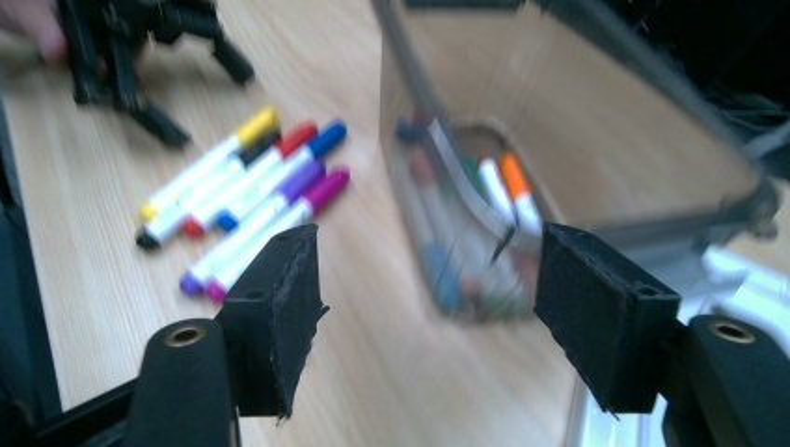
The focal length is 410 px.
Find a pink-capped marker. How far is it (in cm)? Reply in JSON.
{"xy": [319, 196], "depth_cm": 29.5}
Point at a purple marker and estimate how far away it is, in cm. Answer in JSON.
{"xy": [312, 172], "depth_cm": 30.6}
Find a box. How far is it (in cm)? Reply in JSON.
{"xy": [503, 84], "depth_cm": 36.2}
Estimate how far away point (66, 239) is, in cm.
26.3
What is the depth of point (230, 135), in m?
0.338
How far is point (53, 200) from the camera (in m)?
0.279
